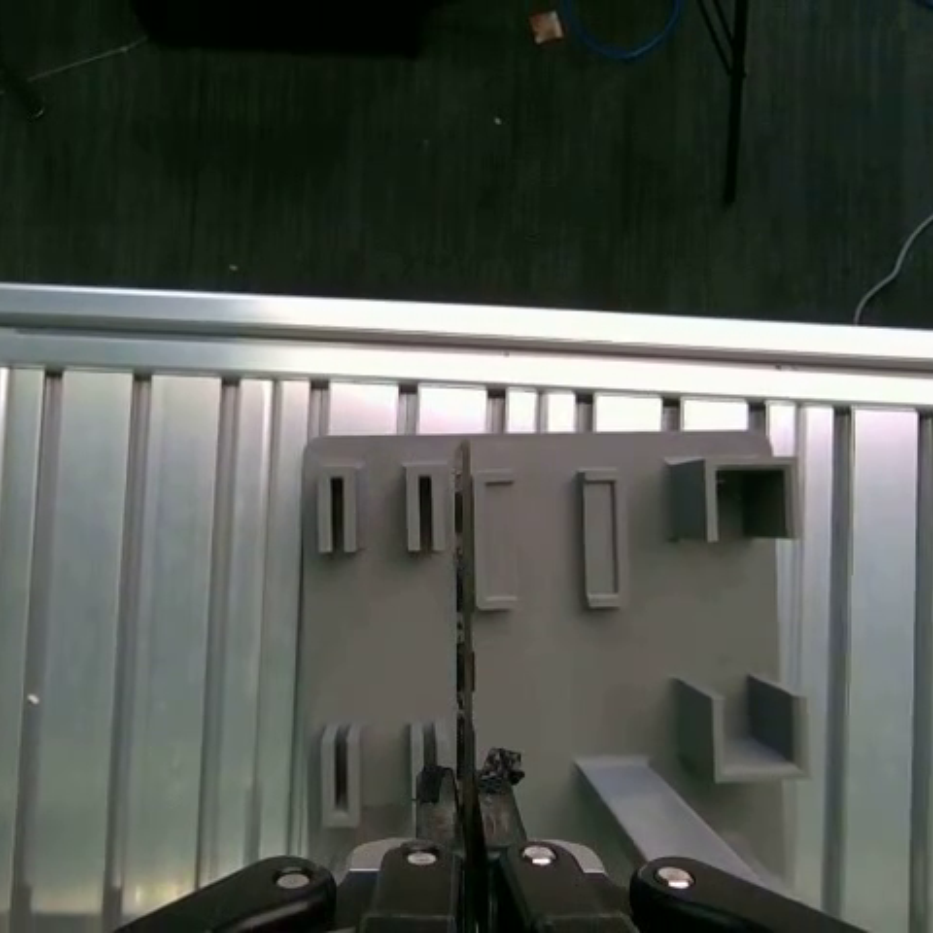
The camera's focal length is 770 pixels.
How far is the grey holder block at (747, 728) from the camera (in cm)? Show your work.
True span ≈ 4.9 cm
Opposite edges: (677, 728), (805, 728)
Apparent span = 805 - 677 = 128 px
Distance from the camera = focal length · true span / apparent span = 770 · 4.9 / 128 = 29.5 cm
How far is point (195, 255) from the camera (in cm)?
115.4
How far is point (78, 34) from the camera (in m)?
1.168
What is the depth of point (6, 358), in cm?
34.0
